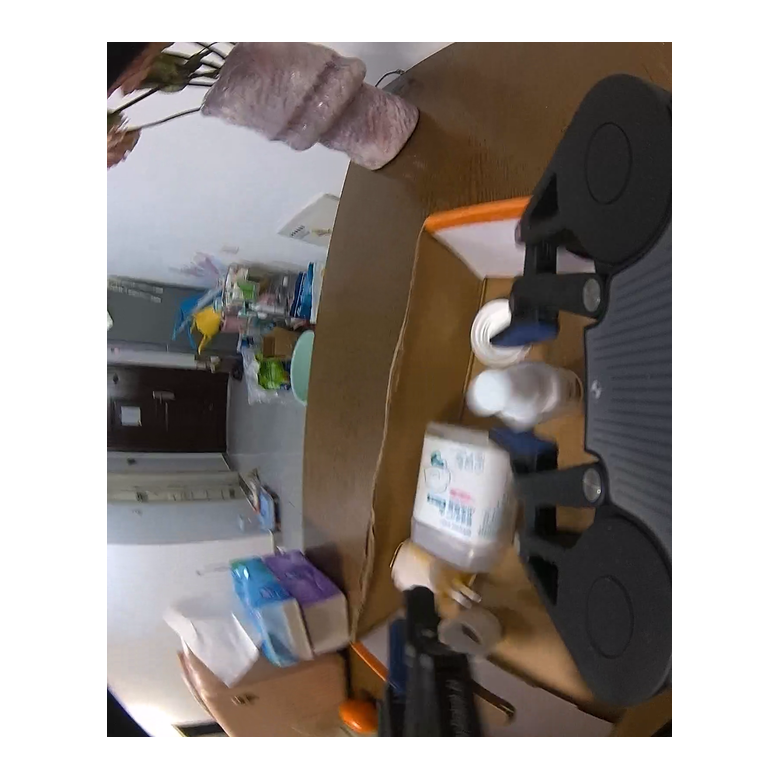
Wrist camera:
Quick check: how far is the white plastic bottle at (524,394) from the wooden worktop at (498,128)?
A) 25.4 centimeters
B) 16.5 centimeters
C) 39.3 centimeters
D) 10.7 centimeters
A) 25.4 centimeters
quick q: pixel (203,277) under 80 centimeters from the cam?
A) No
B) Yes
A) No
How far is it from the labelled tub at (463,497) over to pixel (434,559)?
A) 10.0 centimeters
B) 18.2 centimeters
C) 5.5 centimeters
C) 5.5 centimeters
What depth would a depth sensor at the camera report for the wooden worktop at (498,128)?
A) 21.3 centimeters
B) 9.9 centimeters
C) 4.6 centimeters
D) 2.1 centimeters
A) 21.3 centimeters
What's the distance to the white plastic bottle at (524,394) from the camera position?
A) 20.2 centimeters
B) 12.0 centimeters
B) 12.0 centimeters
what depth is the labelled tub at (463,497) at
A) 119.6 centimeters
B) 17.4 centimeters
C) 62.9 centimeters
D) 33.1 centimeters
B) 17.4 centimeters
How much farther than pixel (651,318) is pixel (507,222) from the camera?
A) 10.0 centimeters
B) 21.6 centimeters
A) 10.0 centimeters
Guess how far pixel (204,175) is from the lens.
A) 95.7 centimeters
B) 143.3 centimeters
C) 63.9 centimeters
C) 63.9 centimeters
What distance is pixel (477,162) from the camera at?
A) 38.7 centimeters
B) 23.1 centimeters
B) 23.1 centimeters
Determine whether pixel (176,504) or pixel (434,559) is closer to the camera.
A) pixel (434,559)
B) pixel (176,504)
A) pixel (434,559)
